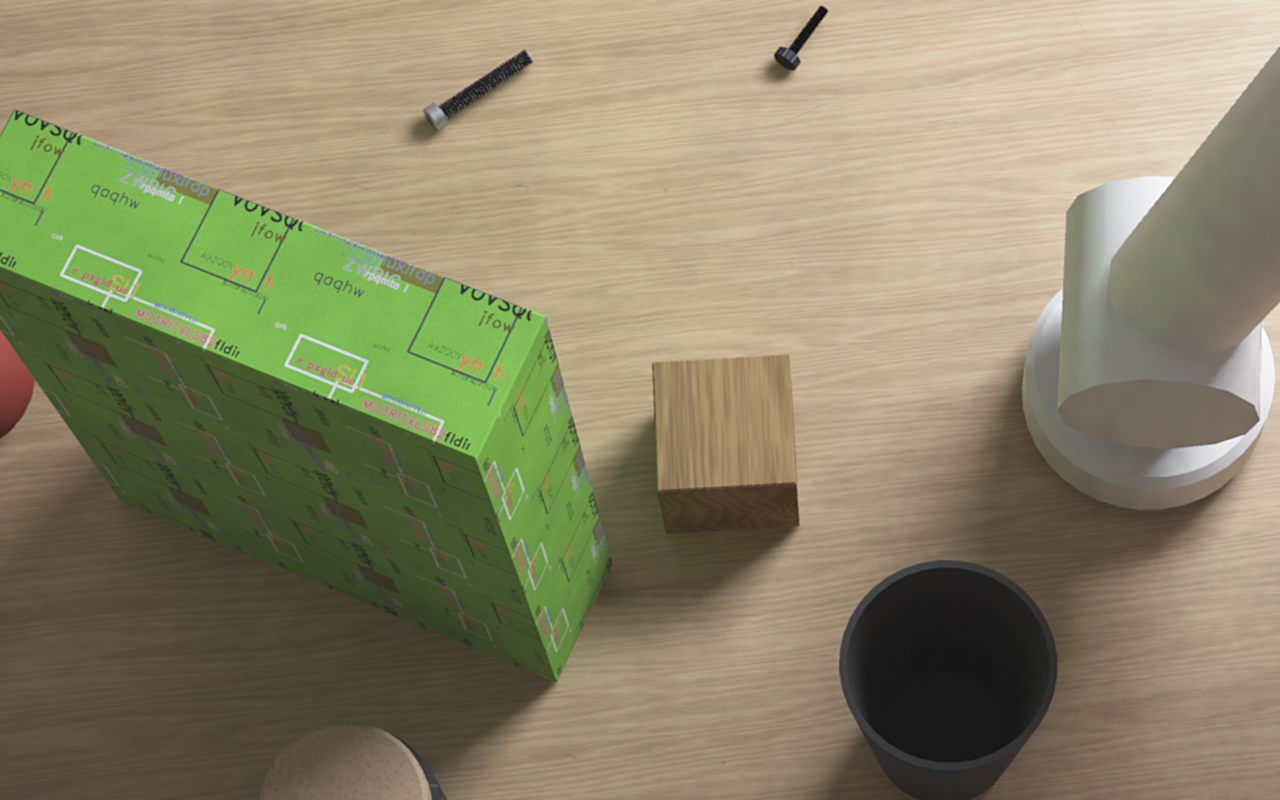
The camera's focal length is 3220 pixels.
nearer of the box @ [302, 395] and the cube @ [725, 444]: The box
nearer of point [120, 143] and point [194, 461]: Point [194, 461]
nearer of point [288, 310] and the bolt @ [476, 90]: Point [288, 310]
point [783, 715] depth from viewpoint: 1.35 meters
